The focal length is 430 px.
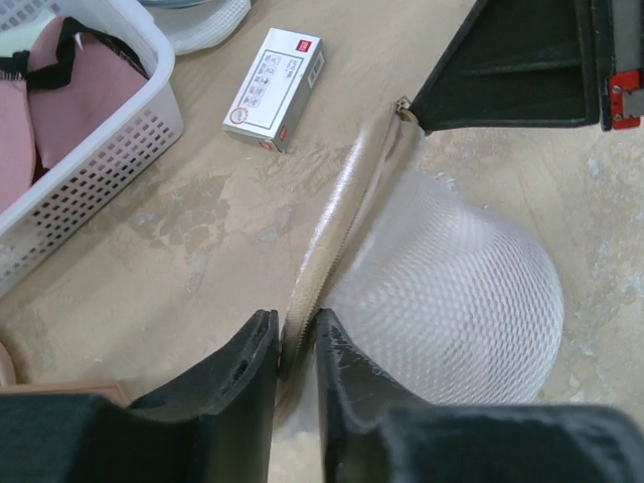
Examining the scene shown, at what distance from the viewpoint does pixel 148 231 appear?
42.2cm

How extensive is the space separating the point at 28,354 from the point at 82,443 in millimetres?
471

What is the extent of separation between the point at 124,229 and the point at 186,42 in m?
0.20

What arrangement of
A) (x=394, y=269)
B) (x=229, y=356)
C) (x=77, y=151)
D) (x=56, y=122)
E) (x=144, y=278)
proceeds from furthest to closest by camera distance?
(x=144, y=278)
(x=56, y=122)
(x=77, y=151)
(x=394, y=269)
(x=229, y=356)

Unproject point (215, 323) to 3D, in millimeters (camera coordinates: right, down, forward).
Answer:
(-94, 73, 383)

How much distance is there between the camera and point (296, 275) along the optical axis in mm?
381

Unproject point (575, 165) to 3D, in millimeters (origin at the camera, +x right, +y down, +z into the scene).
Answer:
(212, -64, 363)

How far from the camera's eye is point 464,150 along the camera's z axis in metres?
0.38

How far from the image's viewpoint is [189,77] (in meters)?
0.46

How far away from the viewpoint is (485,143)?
382 mm

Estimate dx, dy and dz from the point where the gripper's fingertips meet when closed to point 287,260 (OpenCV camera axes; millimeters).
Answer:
(-23, -9, 239)

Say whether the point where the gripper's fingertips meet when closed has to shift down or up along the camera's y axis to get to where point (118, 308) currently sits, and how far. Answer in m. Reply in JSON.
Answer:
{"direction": "down", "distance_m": 0.038}

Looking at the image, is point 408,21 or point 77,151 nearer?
point 77,151

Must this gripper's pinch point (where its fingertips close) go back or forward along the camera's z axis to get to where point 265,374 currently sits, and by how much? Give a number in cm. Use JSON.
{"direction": "back", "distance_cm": 4.6}

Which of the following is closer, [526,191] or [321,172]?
[526,191]

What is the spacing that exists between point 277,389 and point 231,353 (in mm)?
42

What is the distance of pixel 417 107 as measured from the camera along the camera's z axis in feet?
0.66

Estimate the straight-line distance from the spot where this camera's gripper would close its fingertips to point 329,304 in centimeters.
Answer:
1.4

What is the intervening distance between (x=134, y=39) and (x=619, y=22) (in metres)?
0.38

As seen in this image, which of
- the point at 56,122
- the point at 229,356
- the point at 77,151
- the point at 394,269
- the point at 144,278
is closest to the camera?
the point at 229,356

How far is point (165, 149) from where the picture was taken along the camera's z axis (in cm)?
43.6

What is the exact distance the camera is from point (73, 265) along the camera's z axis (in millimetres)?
427

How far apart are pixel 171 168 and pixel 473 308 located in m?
0.35

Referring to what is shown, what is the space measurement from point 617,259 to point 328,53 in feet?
1.05

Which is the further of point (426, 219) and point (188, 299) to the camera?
point (188, 299)

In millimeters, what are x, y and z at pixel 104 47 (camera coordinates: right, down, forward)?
(-199, -176, 392)

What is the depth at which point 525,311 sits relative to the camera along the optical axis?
181 mm
